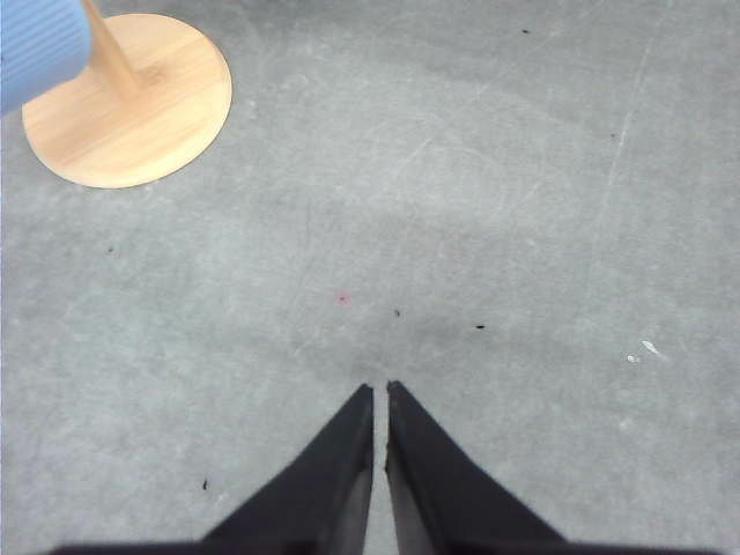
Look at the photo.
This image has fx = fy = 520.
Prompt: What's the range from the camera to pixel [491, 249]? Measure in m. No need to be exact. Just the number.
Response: 0.35

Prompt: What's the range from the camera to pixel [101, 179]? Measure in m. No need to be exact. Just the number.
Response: 0.36

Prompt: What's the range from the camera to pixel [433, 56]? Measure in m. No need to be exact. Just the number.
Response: 0.41

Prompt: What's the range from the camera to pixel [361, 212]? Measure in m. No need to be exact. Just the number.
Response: 0.36

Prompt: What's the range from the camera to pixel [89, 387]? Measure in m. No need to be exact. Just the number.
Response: 0.32

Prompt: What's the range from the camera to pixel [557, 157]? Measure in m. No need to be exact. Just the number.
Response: 0.38

